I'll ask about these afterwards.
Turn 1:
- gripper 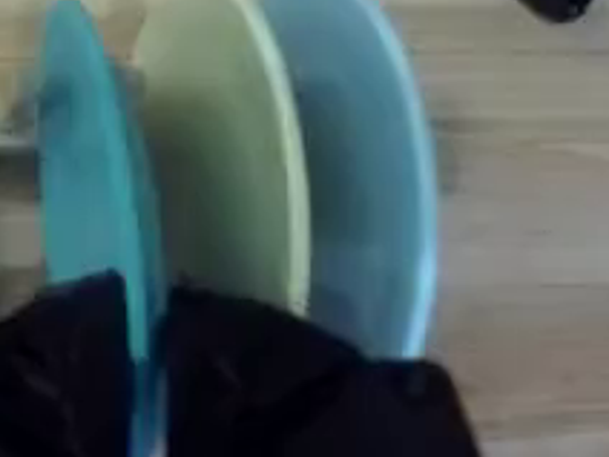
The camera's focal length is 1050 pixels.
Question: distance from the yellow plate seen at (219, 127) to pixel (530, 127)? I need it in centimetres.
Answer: About 15cm

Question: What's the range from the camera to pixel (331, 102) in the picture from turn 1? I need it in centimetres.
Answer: About 23cm

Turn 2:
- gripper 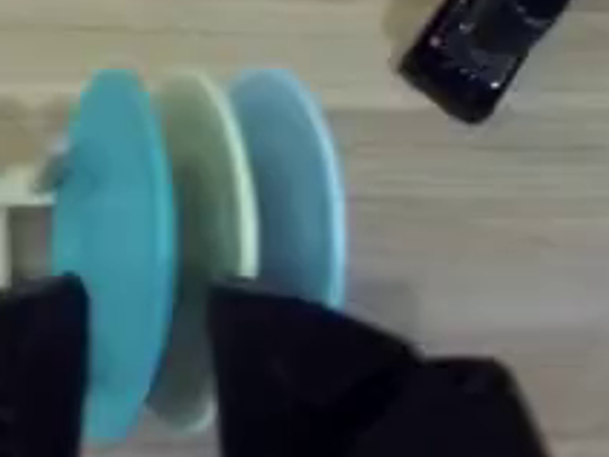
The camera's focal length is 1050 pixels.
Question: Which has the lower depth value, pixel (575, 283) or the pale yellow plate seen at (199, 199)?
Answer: The pale yellow plate seen at (199, 199)

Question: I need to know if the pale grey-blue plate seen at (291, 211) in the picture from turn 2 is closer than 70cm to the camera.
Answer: Yes

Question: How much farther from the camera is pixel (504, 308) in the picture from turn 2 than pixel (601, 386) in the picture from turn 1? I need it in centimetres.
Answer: 8cm

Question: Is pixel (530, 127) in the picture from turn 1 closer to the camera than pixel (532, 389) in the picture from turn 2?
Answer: Yes

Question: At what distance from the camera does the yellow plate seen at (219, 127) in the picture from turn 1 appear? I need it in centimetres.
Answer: About 22cm

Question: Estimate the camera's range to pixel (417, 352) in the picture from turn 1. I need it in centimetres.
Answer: About 22cm

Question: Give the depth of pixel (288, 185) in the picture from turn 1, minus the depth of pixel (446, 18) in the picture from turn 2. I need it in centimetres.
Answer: -23cm

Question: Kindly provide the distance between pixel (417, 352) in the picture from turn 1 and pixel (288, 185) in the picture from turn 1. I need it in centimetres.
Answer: About 4cm

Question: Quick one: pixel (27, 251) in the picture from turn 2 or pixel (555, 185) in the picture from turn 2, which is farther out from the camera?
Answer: Pixel (555, 185) in the picture from turn 2

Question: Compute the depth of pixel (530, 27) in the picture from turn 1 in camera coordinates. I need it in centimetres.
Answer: About 35cm

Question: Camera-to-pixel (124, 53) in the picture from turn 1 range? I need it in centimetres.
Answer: About 31cm

